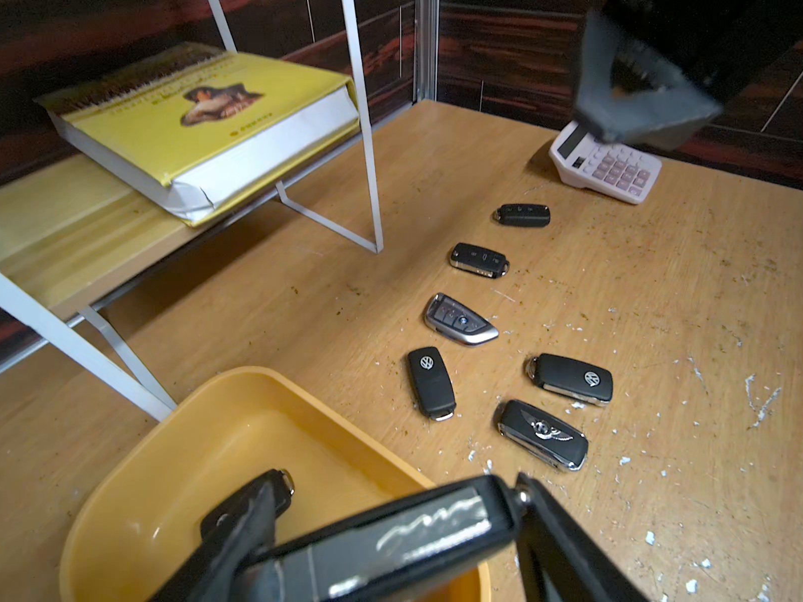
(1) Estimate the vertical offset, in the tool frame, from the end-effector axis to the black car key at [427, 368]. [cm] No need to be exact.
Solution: down 11 cm
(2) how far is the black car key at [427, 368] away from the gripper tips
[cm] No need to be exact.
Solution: 23 cm
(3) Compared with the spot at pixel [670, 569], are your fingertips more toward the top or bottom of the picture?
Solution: top
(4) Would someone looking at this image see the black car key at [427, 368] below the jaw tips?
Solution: no
